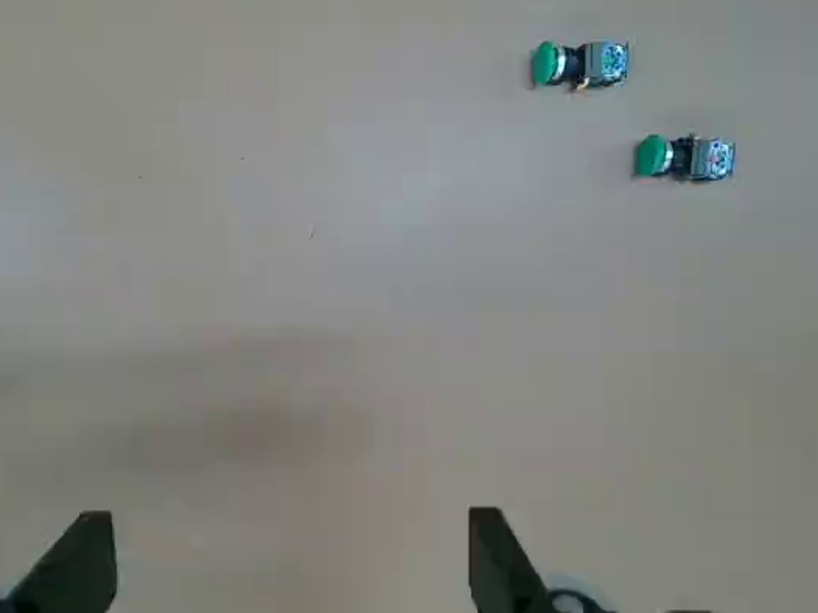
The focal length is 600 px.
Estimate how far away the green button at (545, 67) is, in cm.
52.9
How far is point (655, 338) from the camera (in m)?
0.595
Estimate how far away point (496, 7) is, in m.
0.565
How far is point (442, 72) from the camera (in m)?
0.572
